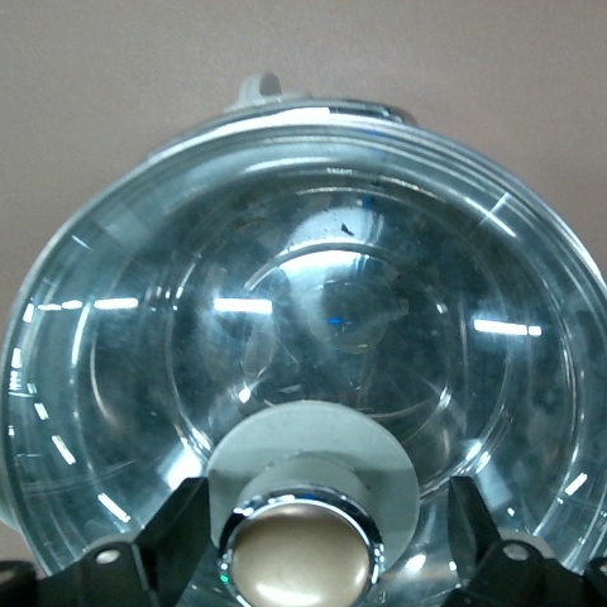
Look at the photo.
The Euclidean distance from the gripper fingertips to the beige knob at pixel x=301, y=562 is 3.6 cm.
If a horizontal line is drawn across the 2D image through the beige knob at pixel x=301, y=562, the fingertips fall above it.
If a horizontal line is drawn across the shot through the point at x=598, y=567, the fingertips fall above it.
